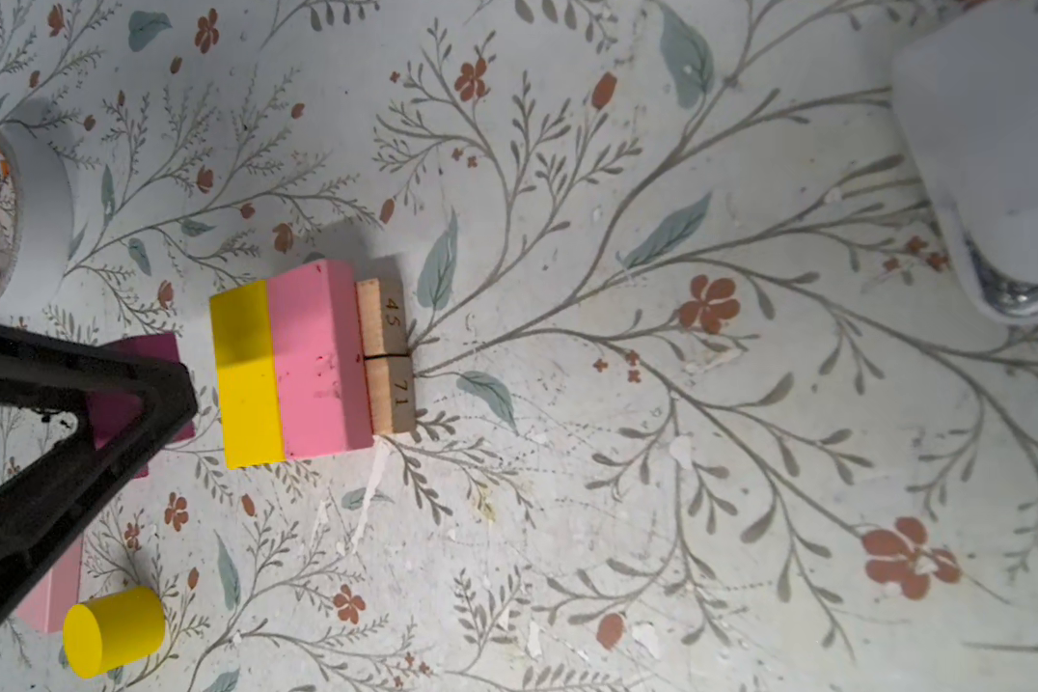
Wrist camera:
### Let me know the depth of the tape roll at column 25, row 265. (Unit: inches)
That's 12.8 inches.

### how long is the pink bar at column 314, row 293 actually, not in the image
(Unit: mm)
Maybe 60 millimeters.

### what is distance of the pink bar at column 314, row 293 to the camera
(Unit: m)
Roughly 0.215 meters.

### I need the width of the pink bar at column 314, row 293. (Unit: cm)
Just about 3.1 centimeters.

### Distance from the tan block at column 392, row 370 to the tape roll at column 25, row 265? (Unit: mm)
Roughly 229 millimeters.

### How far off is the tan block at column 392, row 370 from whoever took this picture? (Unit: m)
Estimated at 0.220 meters.

